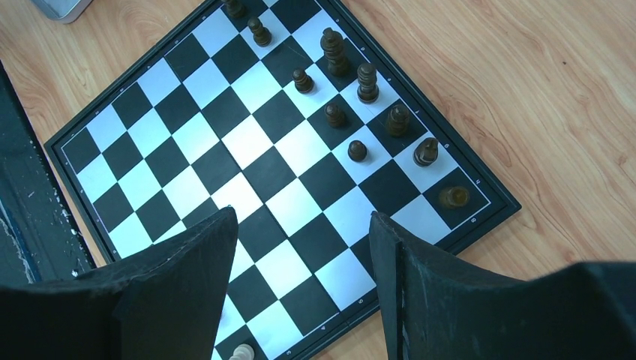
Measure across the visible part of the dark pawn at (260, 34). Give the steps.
True size ≈ 2.5 cm
Opposite edges: (248, 21), (268, 43)
Apparent size = √((268 - 248)² + (43 - 21)²) = 30 px
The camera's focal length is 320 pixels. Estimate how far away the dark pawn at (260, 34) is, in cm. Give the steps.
Depth = focal length × true size / apparent size = 320 × 2.5 / 30 = 26.7 cm
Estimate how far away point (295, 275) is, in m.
0.263
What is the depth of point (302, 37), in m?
0.283
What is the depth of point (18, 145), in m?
0.363
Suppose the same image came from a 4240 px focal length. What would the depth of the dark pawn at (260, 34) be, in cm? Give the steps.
Depth = focal length × true size / apparent size = 4240 × 2.5 / 30 = 353.3 cm
